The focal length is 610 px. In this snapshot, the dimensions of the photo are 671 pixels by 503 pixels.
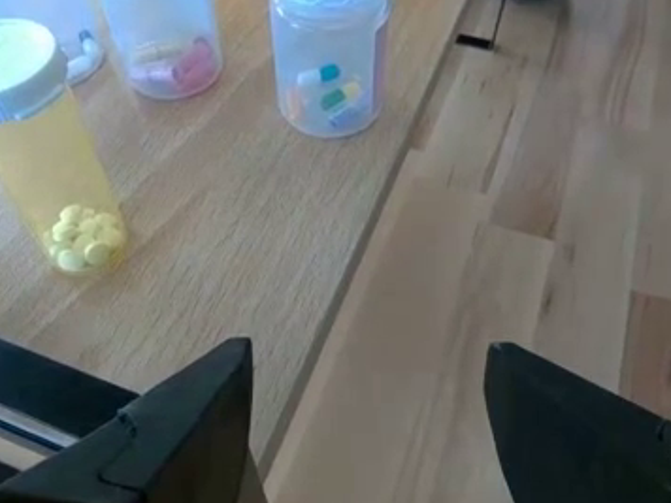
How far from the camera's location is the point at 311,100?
7.29 inches

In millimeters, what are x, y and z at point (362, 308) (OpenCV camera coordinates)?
(14, 30, 327)

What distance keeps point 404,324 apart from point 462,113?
0.17 metres

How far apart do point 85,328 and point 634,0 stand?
519mm

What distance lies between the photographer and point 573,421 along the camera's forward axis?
0.08m

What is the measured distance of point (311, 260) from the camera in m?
0.17

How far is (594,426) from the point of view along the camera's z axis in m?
0.07

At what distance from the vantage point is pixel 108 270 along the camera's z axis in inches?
6.41

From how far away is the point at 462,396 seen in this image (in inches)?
11.66

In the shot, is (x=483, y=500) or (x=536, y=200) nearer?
(x=483, y=500)

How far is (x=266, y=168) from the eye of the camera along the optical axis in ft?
0.61

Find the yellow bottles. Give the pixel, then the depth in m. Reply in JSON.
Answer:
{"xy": [27, 136], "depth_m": 0.126}

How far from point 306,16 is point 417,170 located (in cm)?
23.4

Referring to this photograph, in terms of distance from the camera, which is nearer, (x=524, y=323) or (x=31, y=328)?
(x=31, y=328)

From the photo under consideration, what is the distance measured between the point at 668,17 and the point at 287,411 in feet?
1.64

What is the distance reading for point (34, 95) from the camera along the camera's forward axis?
0.388 ft

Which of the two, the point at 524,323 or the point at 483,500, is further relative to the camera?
the point at 524,323

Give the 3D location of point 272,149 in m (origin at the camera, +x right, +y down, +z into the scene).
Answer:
(-0.020, -0.032, 0.191)
